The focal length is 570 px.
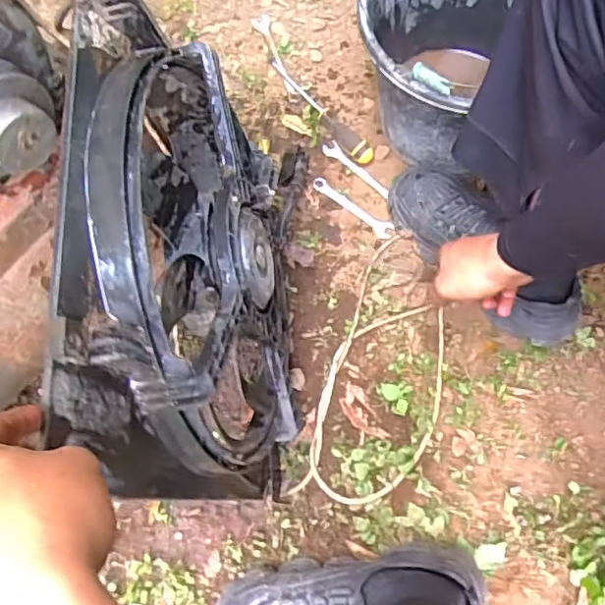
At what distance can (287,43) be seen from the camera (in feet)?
2.994

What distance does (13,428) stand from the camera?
28.8 cm

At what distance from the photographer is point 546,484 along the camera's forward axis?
0.694 metres

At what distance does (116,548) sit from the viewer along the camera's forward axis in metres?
0.688

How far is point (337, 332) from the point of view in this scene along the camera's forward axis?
0.769m

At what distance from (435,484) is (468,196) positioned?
1.225 ft

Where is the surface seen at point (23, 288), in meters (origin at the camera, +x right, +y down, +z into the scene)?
(-0.269, -0.014, 0.553)

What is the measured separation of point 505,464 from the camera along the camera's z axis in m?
0.705

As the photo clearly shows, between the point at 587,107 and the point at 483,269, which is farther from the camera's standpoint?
the point at 483,269

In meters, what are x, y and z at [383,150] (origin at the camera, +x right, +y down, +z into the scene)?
(0.120, -0.224, 0.846)

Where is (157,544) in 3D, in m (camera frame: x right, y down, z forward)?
(-0.175, 0.293, 0.694)

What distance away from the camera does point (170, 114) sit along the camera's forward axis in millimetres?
521

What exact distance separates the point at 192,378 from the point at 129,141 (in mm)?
168

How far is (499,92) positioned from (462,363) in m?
0.335

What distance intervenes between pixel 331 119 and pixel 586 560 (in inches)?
26.33

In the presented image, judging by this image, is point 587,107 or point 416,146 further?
point 416,146

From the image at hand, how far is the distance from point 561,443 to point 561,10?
50.2cm

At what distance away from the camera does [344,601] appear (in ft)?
1.909

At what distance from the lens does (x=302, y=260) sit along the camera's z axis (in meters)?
0.756

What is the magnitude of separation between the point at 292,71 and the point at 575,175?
0.587m

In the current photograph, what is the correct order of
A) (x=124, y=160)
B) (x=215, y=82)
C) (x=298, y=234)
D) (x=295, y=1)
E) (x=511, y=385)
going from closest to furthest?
(x=124, y=160) < (x=215, y=82) < (x=511, y=385) < (x=298, y=234) < (x=295, y=1)

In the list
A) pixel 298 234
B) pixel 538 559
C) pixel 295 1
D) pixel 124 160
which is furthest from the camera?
pixel 295 1

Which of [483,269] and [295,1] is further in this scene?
[295,1]
